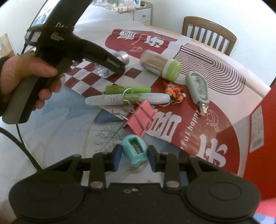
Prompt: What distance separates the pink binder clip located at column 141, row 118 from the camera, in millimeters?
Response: 184 mm.

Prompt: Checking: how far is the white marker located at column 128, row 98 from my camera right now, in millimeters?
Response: 204 mm.

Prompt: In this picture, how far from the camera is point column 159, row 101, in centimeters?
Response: 20.4 cm.

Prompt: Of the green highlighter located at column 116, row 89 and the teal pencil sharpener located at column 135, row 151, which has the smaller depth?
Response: The teal pencil sharpener.

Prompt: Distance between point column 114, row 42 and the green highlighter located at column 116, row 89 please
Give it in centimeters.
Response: 23.9 cm.

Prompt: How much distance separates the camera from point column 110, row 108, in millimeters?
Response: 214 mm.

